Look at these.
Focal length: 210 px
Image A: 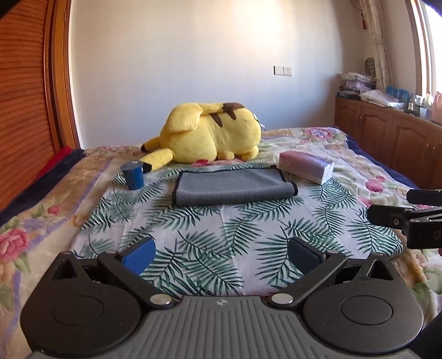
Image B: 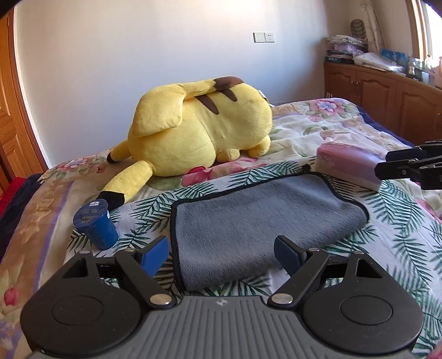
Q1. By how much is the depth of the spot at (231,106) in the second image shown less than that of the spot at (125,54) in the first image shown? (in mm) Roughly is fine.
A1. 789 mm

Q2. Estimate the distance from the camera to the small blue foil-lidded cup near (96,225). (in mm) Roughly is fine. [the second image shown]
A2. 256 mm

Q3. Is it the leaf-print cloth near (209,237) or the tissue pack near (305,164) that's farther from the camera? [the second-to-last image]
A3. The tissue pack

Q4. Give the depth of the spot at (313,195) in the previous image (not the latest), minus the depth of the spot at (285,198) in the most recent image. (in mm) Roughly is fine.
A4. 139 mm

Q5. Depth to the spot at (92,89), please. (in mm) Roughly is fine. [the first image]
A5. 1336 mm

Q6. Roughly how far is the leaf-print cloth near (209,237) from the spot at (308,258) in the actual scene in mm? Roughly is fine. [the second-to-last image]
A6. 260 mm

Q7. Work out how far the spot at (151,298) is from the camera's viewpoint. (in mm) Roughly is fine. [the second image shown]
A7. 58 mm

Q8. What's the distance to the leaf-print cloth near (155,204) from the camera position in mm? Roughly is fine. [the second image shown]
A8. 372 mm

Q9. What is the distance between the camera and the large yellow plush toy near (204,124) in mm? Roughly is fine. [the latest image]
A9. 459 mm

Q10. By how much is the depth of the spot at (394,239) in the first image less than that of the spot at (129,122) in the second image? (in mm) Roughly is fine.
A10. 977 mm

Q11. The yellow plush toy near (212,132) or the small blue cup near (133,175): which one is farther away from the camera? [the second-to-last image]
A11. The yellow plush toy

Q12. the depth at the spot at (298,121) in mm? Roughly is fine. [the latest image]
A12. 688 mm

